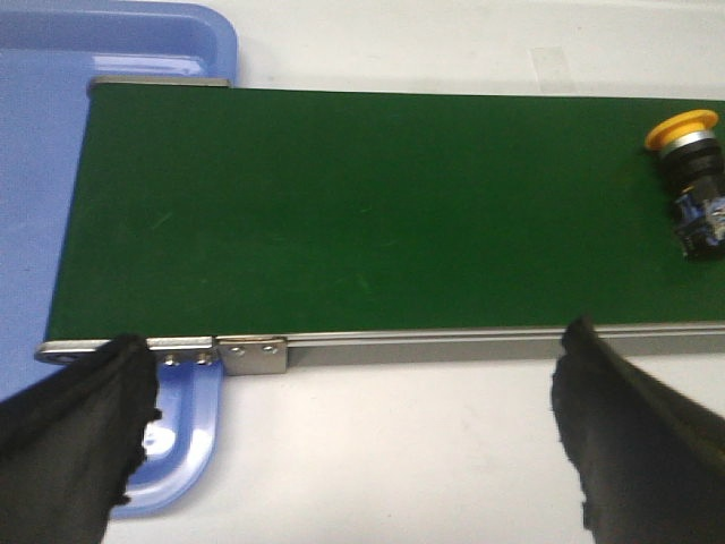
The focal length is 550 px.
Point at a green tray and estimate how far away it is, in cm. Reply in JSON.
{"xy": [286, 214], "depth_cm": 30.0}
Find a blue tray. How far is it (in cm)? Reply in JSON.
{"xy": [57, 44], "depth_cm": 39.8}
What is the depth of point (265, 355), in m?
0.289
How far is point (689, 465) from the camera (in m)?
0.067
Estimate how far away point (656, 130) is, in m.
0.338
